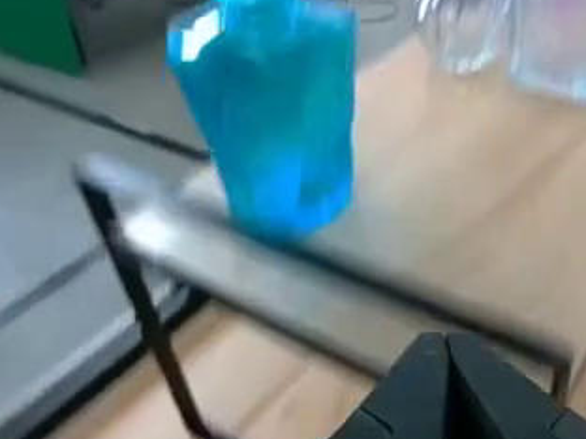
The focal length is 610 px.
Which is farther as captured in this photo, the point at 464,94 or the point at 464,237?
the point at 464,94

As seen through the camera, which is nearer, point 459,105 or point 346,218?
point 346,218

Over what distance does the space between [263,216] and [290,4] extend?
81mm

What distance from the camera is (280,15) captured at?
214 mm

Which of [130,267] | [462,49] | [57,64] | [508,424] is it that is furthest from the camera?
[57,64]

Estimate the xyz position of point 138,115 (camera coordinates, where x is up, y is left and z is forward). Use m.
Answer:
(0.438, 0.640, 2.752)

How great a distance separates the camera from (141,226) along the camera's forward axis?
270mm

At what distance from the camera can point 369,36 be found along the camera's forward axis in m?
3.167

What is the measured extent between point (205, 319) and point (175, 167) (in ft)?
6.425

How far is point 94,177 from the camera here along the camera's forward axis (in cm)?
27.6

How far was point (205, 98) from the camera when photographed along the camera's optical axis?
225mm

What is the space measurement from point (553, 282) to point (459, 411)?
141 mm

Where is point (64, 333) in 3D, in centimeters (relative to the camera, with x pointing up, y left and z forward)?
(-30.3, 59.1, 170.3)

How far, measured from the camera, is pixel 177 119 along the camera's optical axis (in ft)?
8.752

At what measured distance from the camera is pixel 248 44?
8.32 inches

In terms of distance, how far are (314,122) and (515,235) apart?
88 millimetres

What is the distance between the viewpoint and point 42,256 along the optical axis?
2.018m

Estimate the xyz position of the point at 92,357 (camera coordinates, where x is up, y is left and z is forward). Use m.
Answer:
(-0.088, 0.124, 0.403)

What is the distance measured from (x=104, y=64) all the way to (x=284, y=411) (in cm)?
318.5

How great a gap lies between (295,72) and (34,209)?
2.219 metres

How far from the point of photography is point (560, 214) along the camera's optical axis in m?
0.234

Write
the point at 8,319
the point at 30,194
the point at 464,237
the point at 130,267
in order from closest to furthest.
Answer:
1. the point at 464,237
2. the point at 130,267
3. the point at 8,319
4. the point at 30,194

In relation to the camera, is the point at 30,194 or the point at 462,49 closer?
the point at 462,49
